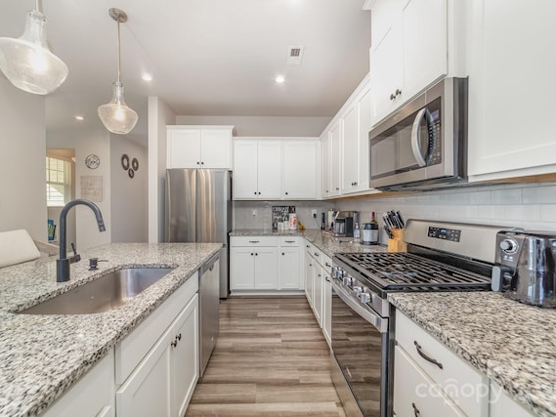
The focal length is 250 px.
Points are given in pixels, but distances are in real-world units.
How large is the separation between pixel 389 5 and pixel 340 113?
1223 millimetres

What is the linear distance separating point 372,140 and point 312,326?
1.95m

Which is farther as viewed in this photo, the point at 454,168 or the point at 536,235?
the point at 454,168

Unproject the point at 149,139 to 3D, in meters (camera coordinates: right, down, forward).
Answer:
(-1.71, -0.92, 3.31)

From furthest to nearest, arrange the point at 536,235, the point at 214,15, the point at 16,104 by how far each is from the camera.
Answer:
the point at 16,104 → the point at 214,15 → the point at 536,235

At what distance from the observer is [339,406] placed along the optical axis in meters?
1.60

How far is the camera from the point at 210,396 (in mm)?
1675

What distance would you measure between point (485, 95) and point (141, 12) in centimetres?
232

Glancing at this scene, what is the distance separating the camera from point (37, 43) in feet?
4.32

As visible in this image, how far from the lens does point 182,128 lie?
11.8 ft

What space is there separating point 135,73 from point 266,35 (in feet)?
5.34

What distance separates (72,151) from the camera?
220 inches

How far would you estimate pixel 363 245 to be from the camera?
237 centimetres

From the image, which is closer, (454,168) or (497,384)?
(497,384)

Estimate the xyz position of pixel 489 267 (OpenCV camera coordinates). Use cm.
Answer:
(96, 27, 115)

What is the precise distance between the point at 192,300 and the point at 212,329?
0.66 meters

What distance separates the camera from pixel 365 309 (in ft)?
3.86

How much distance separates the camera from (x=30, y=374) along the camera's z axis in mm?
517

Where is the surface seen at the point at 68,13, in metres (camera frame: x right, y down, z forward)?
(-1.63, -1.52, 1.93)

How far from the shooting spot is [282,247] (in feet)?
11.5

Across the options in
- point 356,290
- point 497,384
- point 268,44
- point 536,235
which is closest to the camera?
point 497,384

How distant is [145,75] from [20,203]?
233 cm
